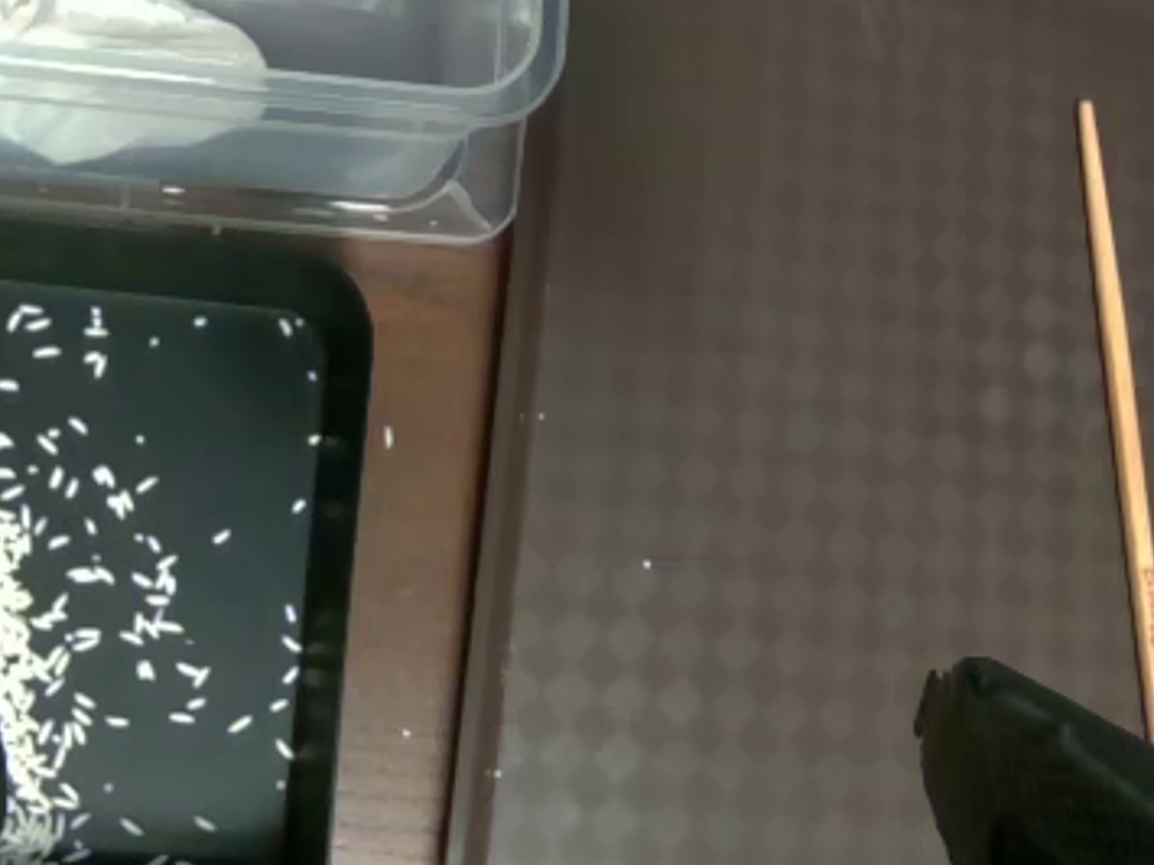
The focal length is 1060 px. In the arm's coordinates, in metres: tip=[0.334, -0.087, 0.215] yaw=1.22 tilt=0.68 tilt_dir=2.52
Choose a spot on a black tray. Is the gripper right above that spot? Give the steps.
Black tray: pixel (232, 408)
Where the gripper would land: (293, 608)
Gap right in the image ≈ -0.019 m
Gap up in the image ≈ 0.059 m
Image right, in the arm's axes = (cos(yaw), sin(yaw)) = (cos(1.22), sin(1.22)) = (0.344, 0.939)
Image up, in the arm's axes = (-sin(yaw), cos(yaw)) = (-0.939, 0.344)
Move = gap right * image right + gap up * image up = -0.019 * (0.344, 0.939) + 0.059 * (-0.939, 0.344) = (-0.062, 0.002) m
Target = tip + move = (0.334, -0.087) + (-0.062, 0.002) = (0.272, -0.085) m
Distance to move = sqrt((-0.062)^2 + 0.002^2) = 0.062 m
Lined up (within 0.02 m)? 0.062 >= 0.02, so no
